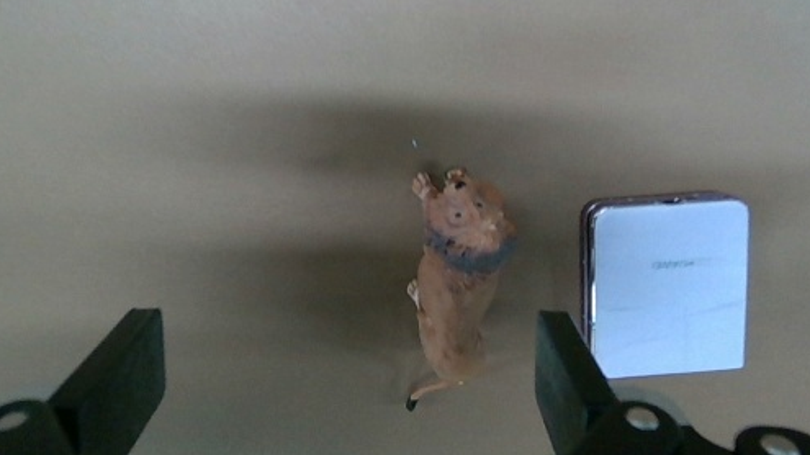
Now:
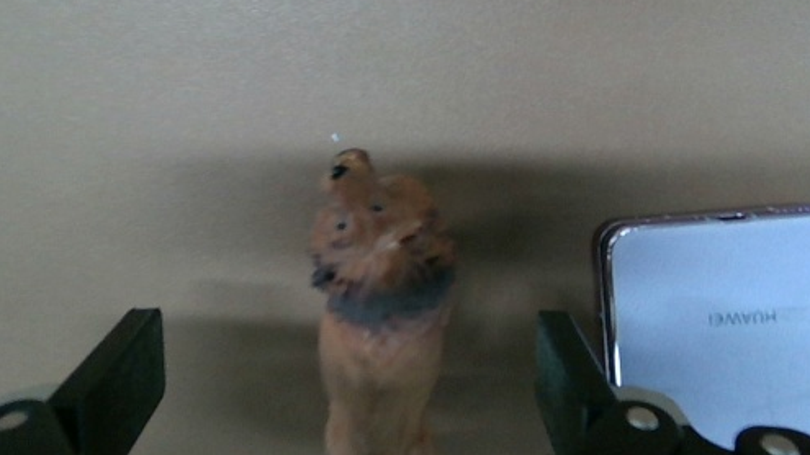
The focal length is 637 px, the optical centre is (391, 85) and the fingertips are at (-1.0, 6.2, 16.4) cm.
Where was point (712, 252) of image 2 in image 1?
[657, 224]
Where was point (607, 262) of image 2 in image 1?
[591, 228]
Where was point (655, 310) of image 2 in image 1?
[619, 260]
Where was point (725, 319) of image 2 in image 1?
[662, 265]
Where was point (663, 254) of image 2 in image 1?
[628, 225]
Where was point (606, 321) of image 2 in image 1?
[587, 267]
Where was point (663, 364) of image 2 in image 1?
[622, 293]
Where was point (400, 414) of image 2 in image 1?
[471, 322]
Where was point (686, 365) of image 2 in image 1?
[635, 293]
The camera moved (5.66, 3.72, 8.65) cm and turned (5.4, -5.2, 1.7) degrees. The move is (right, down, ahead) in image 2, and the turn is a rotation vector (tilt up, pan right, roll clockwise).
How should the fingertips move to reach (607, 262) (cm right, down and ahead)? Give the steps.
In image 1: (591, 228)
Lens distortion: small
With the camera's turn undone = (591, 228) rotated by (-5.4, 5.2, -1.7) degrees = (668, 291)
Shift in x = 668 − 607 = 61 px
Pixels from centre = 668 − 391 = 277 px
Depth = (focal length × move right − pixels from centre × move ahead) ÷ shift = (637 × 5.66 − 277 × 8.65) ÷ 61 = (3605.42 − 2396.05) ÷ 61 = 1209.37 ÷ 61 = 19.8 cm
Right of the camera = (x − centre x) × depth ÷ focal length = (607 − 391) × 19.8 ÷ 637 = 6.7 cm
Down from the camera = (y − centre y) × depth ÷ focal length = (262 − 85) × 19.8 ÷ 637 = 5.5 cm
Offset = (right, down, depth) − fingertips = (6.7, 5.5, 19.8) − (-1.0, 6.2, 16.4) = (7.7, -0.7, 3.4) cm
Would the fingertips close on that exact spot? no
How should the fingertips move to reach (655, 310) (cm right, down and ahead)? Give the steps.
In image 1: (619, 260)
Lens distortion: small
With the camera's turn undone = (619, 260) rotated by (-5.4, 5.2, -1.7) degrees = (702, 327)
Shift in x = 702 − 655 = 47 px
Pixels from centre = 702 − 391 = 311 px
Depth = (focal length × move right − pixels from centre × move ahead) ÷ shift = (637 × 5.66 − 311 × 8.65) ÷ 47 = (3605.42 − 2690.15) ÷ 47 = 915.27 ÷ 47 = 19.5 cm
Right of the camera = (x − centre x) × depth ÷ focal length = (655 − 391) × 19.5 ÷ 637 = 8.1 cm
Down from the camera = (y − centre y) × depth ÷ focal length = (310 − 85) × 19.5 ÷ 637 = 6.9 cm
Offset = (right, down, depth) − fingertips = (8.1, 6.9, 19.5) − (-1.0, 6.2, 16.4) = (9.1, 0.7, 3.1) cm
Would the fingertips close on that exact spot? no
